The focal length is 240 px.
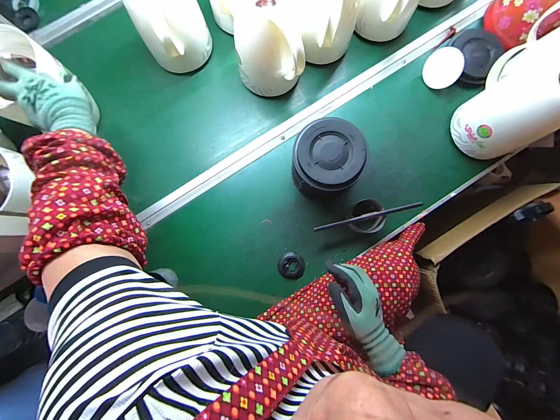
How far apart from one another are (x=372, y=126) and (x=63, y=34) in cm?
85.5

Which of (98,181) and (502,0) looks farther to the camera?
(502,0)

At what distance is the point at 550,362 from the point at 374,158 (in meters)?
0.910

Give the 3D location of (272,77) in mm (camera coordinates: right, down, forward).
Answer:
(-17, -298, 542)

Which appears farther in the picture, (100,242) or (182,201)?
(182,201)

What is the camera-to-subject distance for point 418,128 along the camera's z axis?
2.073ft

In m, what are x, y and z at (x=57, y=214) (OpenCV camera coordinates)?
(-0.260, 0.005, 0.282)

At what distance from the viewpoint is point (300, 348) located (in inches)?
11.58

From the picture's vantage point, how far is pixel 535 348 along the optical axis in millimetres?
802

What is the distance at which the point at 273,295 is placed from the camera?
575 millimetres

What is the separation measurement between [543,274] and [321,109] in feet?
3.496

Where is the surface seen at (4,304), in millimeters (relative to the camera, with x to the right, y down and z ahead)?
(-622, 213, 545)

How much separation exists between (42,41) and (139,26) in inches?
13.55

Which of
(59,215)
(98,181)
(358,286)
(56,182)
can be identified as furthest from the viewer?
(358,286)

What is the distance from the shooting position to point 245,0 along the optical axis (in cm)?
46.2

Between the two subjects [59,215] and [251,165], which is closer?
[59,215]

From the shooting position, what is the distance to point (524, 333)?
0.808 meters

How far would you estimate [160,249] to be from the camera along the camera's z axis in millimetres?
571

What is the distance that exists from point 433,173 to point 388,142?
0.141 m

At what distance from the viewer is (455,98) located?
0.624 m

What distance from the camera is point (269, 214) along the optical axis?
589 mm

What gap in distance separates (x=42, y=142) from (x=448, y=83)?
0.844 meters

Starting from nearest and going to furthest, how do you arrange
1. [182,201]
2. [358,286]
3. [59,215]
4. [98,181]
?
[59,215] < [98,181] < [358,286] < [182,201]
